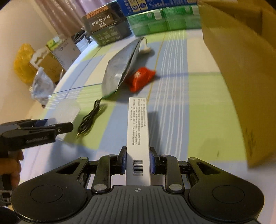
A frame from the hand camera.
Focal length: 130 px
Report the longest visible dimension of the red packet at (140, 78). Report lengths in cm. 6.1 cm.
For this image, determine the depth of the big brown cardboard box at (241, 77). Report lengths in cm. 11.5 cm.
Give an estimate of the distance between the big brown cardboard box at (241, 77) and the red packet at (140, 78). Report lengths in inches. 7.4 in.
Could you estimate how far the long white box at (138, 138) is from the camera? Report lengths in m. 0.133 m.
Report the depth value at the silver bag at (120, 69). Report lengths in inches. 9.8 in.
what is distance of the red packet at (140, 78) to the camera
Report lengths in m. 0.256 m.
